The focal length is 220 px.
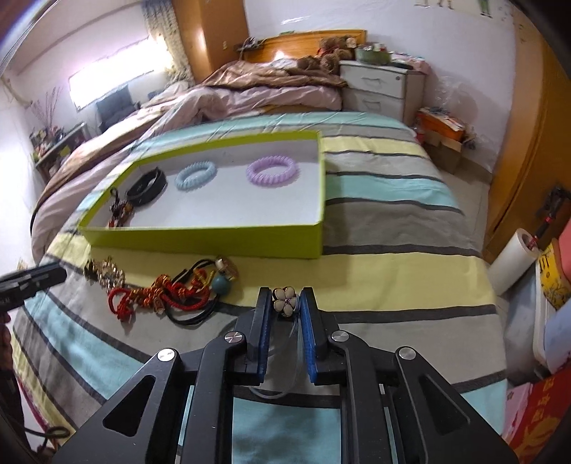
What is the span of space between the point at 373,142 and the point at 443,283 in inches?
8.40

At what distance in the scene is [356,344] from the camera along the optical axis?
2.79 inches

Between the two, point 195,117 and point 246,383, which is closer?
point 246,383

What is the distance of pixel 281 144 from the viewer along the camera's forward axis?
9.36 inches

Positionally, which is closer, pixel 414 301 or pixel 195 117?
pixel 414 301

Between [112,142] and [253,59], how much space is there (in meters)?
1.880

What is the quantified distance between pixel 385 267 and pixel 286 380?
0.096 meters

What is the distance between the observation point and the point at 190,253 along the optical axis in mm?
167

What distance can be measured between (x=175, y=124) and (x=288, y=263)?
75.4 cm

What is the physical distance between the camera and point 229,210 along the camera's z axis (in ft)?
0.642

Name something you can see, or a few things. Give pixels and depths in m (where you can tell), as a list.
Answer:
- paper roll (510,261)
- purple coil tie (272,171)
- lime-green tray (214,246): 0.152 m
- white flower charm (286,302): 0.115 m
- teal bead (220,286): 0.136 m
- blue coil tie (196,176)

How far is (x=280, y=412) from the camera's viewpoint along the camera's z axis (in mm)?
88

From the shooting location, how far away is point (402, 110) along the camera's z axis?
34.09 inches

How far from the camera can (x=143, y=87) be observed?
183.0cm

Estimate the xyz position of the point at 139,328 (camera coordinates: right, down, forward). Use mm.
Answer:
(-107, 66, 127)

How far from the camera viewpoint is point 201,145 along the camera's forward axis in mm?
252

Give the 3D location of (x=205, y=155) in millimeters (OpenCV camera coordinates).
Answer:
(-102, -109, 258)

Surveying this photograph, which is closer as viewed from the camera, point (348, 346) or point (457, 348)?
point (348, 346)
